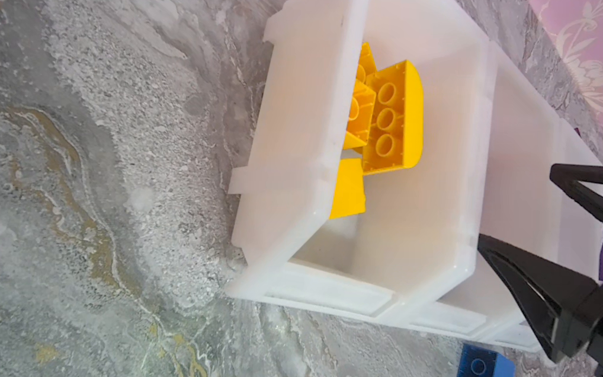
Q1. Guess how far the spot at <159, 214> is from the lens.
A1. 20.0 cm

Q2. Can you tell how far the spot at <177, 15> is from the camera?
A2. 21.2 cm

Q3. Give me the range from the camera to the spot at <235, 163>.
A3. 23.0 cm

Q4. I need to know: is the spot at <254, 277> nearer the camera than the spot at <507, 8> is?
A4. Yep

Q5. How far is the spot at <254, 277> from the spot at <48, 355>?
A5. 9.4 cm

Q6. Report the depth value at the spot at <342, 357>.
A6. 28.0 cm

